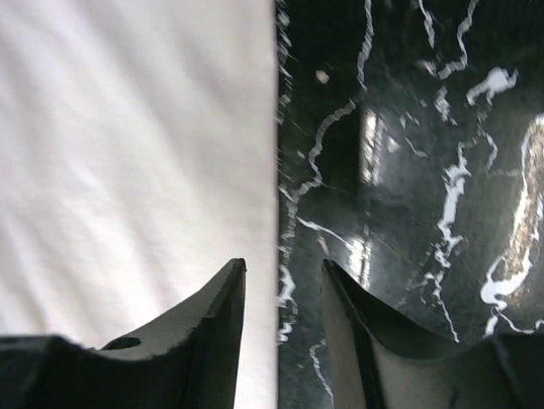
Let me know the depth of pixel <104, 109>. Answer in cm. 19.3
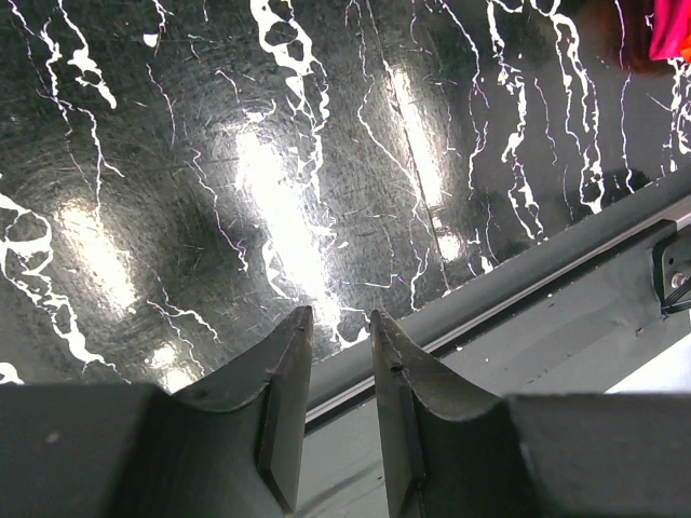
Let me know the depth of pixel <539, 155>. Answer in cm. 28.9
